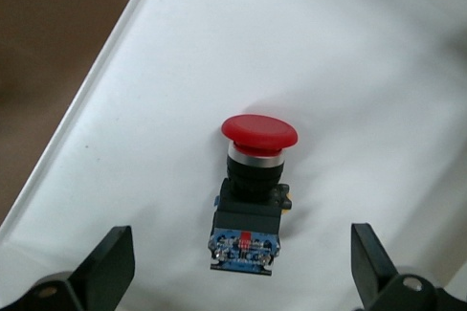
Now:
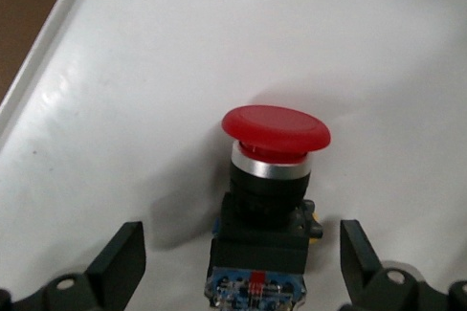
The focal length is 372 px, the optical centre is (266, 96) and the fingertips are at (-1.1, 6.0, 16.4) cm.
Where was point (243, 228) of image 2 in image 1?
[236, 202]
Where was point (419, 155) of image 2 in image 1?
[369, 152]
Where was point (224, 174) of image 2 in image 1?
[223, 163]
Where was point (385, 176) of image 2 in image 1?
[342, 166]
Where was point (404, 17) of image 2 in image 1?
[359, 52]
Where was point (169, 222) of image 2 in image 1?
[183, 197]
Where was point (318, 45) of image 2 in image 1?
[293, 71]
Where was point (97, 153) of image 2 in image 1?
[131, 147]
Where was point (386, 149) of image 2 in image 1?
[343, 147]
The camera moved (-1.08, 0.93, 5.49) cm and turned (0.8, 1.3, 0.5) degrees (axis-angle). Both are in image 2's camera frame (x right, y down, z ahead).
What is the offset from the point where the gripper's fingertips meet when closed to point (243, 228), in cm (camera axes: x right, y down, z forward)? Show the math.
Match in image 1: (236, 202)
Lens distortion: small
Without the rotation = (236, 202) rotated by (-0.8, -1.3, -0.5) degrees = (228, 208)
Parallax in y = 208 - 228 = -20 px
Pixels from centre = 208 - 96 = 112 px
Depth = (focal length * move down - pixels from centre * move ahead) / parallax = (372 * 0.93 - 112 * 5.49) / (-20) = (345.96 - 614.88) / (-20) = -268.92 / (-20) = 13.4 cm
Right of the camera = (x - centre x) * depth / focal length = (243 - 266) * 13.4 / 372 = -0.8 cm
Down from the camera = (y - centre y) * depth / focal length = (228 - 96) * 13.4 / 372 = 4.8 cm
From the fingertips = (right, down, depth) - fingertips = (-0.8, 4.8, 13.4) - (-1.1, 6.0, 16.4) = (0.3, -1.2, -3.0) cm
Would the fingertips close on that exact spot? maybe
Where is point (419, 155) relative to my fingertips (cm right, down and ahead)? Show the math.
Match in image 1: (369, 152)
Lens distortion: small
Without the rotation = (369, 152) rotated by (-0.8, -1.3, -0.5) degrees = (361, 156)
Parallax in x = 361 - 419 = -58 px
Pixels from centre = 361 - 266 = 95 px
Depth = (focal length * move right - pixels from centre * move ahead) / parallax = (372 * (-1.08) - 95 * 5.49) / (-58) = (-401.76 - 521.55) / (-58) = -923.31 / (-58) = 15.9 cm
Right of the camera = (x - centre x) * depth / focal length = (419 - 266) * 15.9 / 372 = 6.5 cm
Down from the camera = (y - centre y) * depth / focal length = (155 - 96) * 15.9 / 372 = 2.5 cm
From the fingertips = (right, down, depth) - fingertips = (6.5, 2.5, 15.9) - (-1.1, 6.0, 16.4) = (7.6, -3.5, -0.5) cm
Would the fingertips close on that exact spot? no
